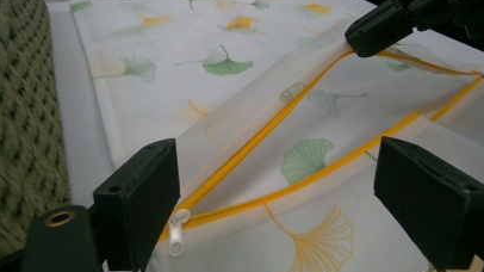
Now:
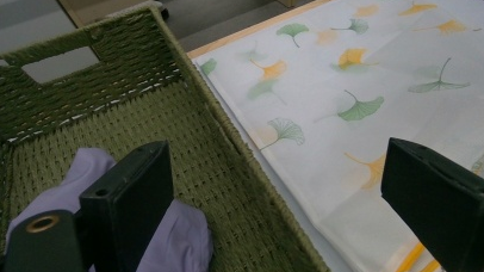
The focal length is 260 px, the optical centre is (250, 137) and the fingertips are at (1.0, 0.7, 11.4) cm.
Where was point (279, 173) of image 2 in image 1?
[101, 101]
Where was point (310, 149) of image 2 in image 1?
[155, 88]
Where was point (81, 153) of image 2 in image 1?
out of view
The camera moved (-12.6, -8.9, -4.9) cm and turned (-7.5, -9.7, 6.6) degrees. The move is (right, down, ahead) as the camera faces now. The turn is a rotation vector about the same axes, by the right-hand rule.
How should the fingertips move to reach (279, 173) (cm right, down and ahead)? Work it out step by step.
Match in image 1: (101, 101)
Lens distortion: small
Corrected for the turn = (101, 101) rotated by (7.5, 9.7, -6.6) degrees = (147, 84)
Parallax in x = 147 - 279 = -132 px
Pixels from centre = 147 - 250 = -103 px
Depth = (focal length * move right - pixels from centre * move ahead) / parallax = (260 * (-12.6) - (-103) * (-4.9)) / (-132) = (-3276 - 504.7) / (-132) = -3780.7 / (-132) = 28.6 cm
Right of the camera = (x - centre x) * depth / focal length = (279 - 250) * 28.6 / 260 = 3.2 cm
Down from the camera = (y - centre y) * depth / focal length = (173 - 137) * 28.6 / 260 = 4.0 cm
From the fingertips = (right, down, depth) - fingertips = (3.2, 4.0, 28.6) - (1.0, 0.7, 11.4) = (2.2, 3.3, 17.2) cm
Is that point where the fingertips would close? no
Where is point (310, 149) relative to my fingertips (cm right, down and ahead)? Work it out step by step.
Match in image 1: (155, 88)
Lens distortion: small
Corrected for the turn = (155, 88) rotated by (7.5, 9.7, -6.6) degrees = (194, 64)
Parallax in x = 194 - 310 = -116 px
Pixels from centre = 194 - 250 = -56 px
Depth = (focal length * move right - pixels from centre * move ahead) / parallax = (260 * (-12.6) - (-56) * (-4.9)) / (-116) = (-3276 - 274.4) / (-116) = -3550.4 / (-116) = 30.6 cm
Right of the camera = (x - centre x) * depth / focal length = (310 - 250) * 30.6 / 260 = 7.1 cm
Down from the camera = (y - centre y) * depth / focal length = (149 - 137) * 30.6 / 260 = 1.4 cm
From the fingertips = (right, down, depth) - fingertips = (7.1, 1.4, 30.6) - (1.0, 0.7, 11.4) = (6.1, 0.7, 19.2) cm
Is that point where the fingertips would close? no
